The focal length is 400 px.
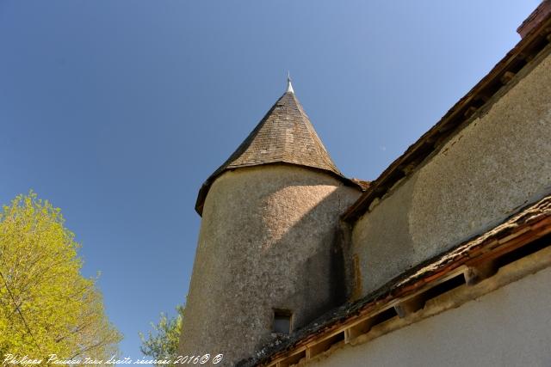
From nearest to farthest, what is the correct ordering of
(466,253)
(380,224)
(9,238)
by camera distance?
(466,253) < (380,224) < (9,238)

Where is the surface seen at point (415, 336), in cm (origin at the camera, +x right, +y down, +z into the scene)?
(165, 180, 465)

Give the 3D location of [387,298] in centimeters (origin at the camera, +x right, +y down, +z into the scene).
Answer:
(137, 140, 480)

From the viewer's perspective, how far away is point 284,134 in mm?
12414

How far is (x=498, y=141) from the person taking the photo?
6.32 m

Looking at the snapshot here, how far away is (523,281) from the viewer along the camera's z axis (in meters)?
3.75

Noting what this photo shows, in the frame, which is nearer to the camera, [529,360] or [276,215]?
[529,360]

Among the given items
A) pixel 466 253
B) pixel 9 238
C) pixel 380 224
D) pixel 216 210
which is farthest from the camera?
pixel 9 238

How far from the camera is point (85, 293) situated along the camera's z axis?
17.7 meters

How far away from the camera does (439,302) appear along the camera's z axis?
4480 mm

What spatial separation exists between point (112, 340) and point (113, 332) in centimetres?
44

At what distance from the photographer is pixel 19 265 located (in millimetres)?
14328

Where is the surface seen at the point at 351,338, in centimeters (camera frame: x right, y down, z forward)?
(105, 214, 546)

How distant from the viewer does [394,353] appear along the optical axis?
15.9 ft

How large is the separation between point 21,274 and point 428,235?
45.9 ft

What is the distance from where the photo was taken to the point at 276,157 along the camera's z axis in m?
11.1

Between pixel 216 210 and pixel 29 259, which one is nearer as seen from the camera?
pixel 216 210

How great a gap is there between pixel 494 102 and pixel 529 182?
166 centimetres

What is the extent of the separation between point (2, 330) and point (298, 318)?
943 centimetres

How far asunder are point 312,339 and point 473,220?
3201 millimetres

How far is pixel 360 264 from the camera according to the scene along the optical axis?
9.44 m

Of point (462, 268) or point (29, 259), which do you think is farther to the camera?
point (29, 259)

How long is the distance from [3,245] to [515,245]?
53.1 feet
